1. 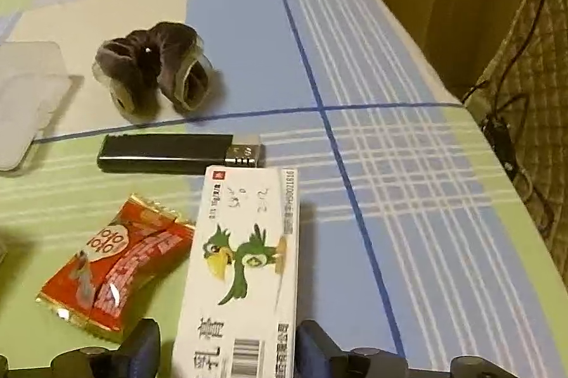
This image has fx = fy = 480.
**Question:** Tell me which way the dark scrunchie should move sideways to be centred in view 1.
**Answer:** right

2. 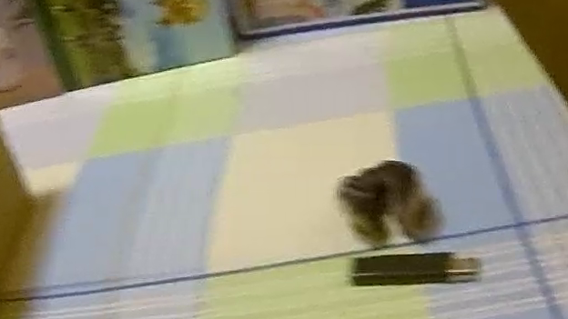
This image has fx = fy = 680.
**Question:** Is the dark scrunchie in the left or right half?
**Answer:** right

